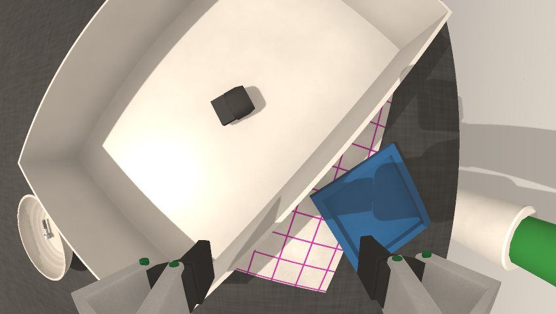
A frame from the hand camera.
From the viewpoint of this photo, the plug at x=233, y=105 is 190 millimetres away.
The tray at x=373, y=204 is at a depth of 207 millimetres.
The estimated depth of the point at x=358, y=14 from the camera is 202 millimetres.
